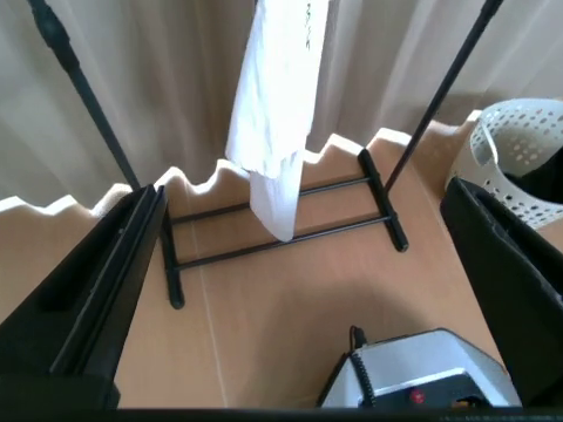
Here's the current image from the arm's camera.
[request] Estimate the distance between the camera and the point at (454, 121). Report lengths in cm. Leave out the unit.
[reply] 139.9
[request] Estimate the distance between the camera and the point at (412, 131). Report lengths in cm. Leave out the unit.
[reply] 140.3
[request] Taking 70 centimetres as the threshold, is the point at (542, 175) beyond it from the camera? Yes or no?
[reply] Yes
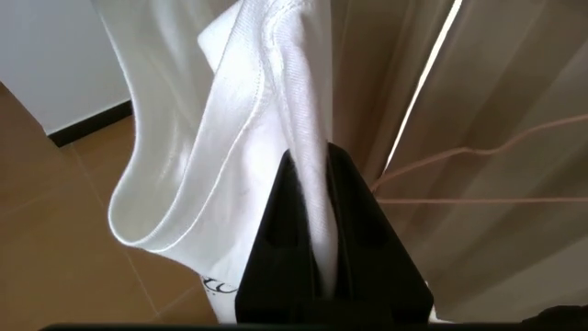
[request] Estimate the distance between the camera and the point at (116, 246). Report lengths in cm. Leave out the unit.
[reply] 123.5
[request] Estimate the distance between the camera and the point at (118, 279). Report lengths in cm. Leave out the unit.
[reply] 116.3
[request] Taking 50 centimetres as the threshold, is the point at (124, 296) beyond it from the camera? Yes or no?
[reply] Yes
